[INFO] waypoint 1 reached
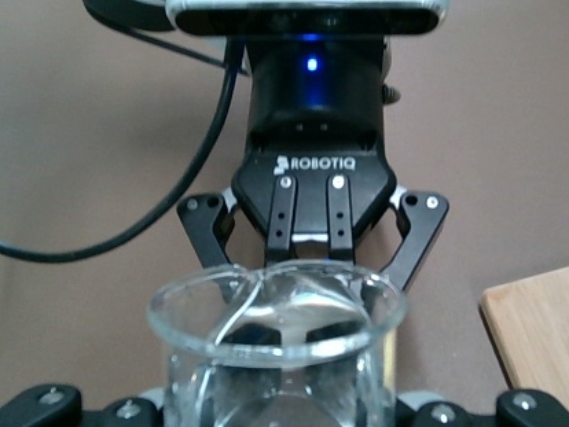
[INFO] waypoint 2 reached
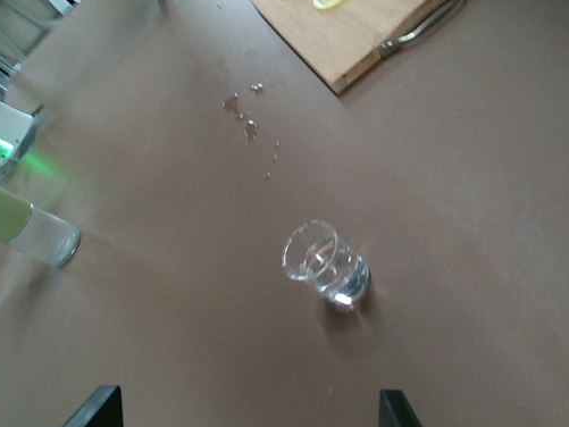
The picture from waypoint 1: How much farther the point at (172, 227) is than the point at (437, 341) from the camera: 91mm.
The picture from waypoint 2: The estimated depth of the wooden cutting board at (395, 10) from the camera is 480mm.
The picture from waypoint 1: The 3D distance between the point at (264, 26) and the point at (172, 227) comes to 244mm.
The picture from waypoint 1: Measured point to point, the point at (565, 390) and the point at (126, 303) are 303mm apart.
